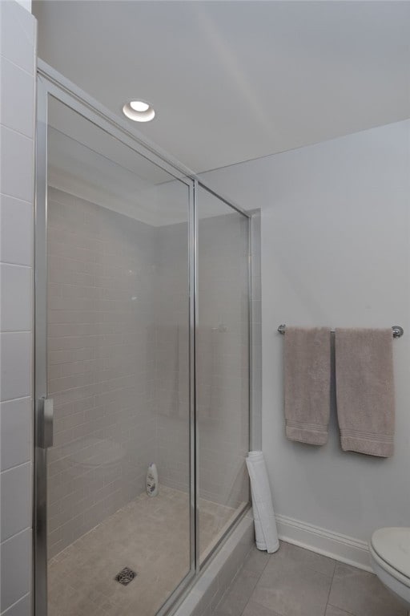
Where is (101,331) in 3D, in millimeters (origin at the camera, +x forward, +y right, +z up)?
(1374, -435, -99)

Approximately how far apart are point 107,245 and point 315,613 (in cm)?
183

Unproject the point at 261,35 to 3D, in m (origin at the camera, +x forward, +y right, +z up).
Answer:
(1.12, 0.19, 0.93)

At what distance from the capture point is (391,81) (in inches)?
53.6

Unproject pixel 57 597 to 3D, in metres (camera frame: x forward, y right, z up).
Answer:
(1.00, -0.45, -0.88)

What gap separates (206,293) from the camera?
5.61 ft

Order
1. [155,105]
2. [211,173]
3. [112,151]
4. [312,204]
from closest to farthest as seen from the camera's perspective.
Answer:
[112,151] → [155,105] → [312,204] → [211,173]

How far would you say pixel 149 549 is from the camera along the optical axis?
1.39m

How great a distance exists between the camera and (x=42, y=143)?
2.79 feet

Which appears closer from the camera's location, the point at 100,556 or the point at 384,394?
the point at 100,556

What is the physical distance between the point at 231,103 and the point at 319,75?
384mm

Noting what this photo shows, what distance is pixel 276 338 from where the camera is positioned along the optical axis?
196 cm

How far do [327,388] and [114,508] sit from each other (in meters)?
1.17

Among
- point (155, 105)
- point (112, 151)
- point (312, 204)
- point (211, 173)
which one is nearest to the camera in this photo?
point (112, 151)

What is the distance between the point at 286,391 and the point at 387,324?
0.63m

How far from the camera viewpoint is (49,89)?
875 mm

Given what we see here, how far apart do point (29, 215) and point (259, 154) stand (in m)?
1.58

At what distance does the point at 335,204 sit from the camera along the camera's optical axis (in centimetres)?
180

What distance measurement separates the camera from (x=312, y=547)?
1.81 meters

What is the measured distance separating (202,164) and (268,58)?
912mm

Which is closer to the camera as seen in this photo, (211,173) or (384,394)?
(384,394)

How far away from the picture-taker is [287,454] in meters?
1.92

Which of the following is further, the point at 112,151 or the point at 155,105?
the point at 155,105
